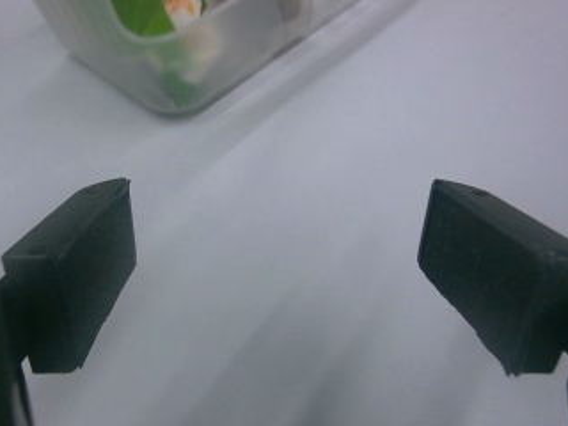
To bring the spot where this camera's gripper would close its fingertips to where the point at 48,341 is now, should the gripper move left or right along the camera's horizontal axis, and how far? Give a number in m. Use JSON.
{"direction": "left", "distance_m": 0.040}

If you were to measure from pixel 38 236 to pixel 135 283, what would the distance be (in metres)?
0.08

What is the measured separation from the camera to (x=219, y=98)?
0.701ft

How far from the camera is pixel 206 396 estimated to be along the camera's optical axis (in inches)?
4.93

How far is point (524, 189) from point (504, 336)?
115mm

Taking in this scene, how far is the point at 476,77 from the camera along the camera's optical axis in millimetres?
217

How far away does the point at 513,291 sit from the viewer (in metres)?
0.08

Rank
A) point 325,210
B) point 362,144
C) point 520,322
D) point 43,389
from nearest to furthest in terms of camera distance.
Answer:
point 520,322
point 43,389
point 325,210
point 362,144

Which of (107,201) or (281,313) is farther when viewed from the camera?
(281,313)

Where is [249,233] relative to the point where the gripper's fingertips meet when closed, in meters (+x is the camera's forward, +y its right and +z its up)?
(0.054, -0.011, -0.013)

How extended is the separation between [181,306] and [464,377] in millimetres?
99

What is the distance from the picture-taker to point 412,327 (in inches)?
5.45

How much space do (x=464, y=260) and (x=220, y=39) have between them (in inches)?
6.01

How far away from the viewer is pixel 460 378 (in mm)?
128

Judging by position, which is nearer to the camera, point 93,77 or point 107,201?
point 107,201

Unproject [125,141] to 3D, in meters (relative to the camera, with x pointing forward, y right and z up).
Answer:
(0.196, -0.084, 0.038)

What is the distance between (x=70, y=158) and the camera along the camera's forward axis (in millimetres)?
190

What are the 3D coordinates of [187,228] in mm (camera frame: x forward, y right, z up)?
(164, -42, -7)

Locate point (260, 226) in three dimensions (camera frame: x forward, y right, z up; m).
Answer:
(0.164, -0.011, -0.006)

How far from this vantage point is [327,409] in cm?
12.4

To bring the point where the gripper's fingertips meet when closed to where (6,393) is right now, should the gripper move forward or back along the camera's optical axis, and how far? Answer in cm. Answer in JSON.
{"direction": "back", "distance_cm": 6.2}

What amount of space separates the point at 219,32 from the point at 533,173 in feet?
0.51

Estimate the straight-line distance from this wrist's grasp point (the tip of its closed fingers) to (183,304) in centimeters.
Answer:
6.3

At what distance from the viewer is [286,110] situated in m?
0.21

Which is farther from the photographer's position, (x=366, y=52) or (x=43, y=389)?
(x=366, y=52)

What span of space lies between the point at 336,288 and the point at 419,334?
32 millimetres

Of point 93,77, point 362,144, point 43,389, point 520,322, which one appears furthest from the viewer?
point 93,77
